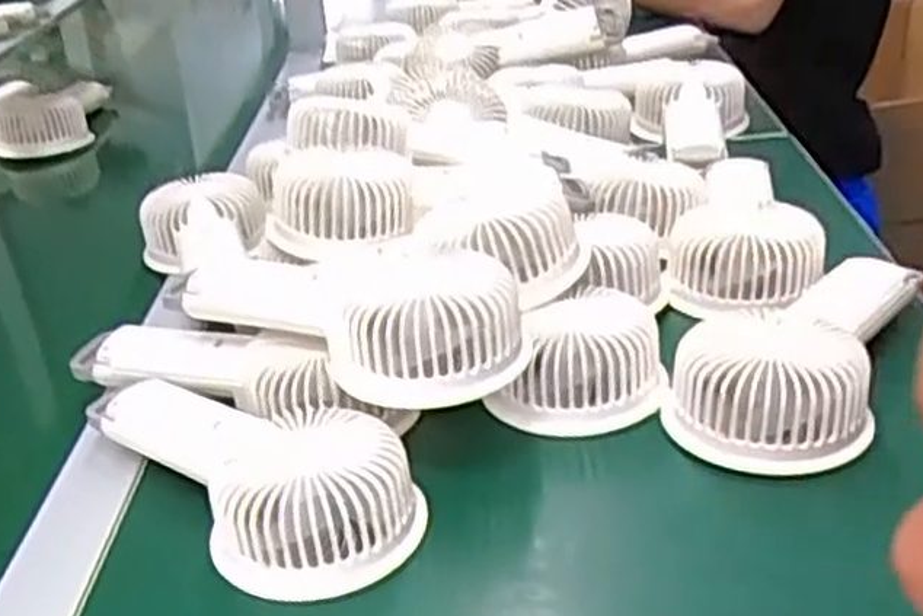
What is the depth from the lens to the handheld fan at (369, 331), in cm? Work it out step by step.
Opposite edges: (185, 312), (518, 301)
Actual span across the view ≈ 15.9 cm
Apparent span = √((518 − 185)² + (312 − 301)²) = 333 px
Focal length ≈ 1030 px
Depth = focal length × actual span / apparent span = 1030 × 15.9 / 333 = 49.2 cm
